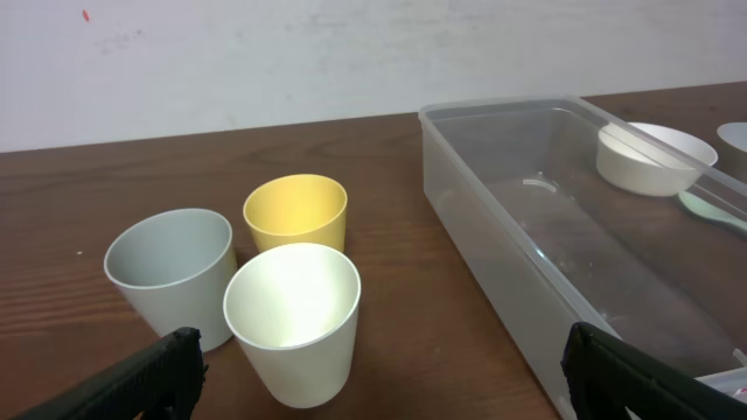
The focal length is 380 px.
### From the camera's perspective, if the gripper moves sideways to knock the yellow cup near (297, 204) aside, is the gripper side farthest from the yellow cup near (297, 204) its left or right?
right

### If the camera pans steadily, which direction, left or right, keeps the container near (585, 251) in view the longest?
right

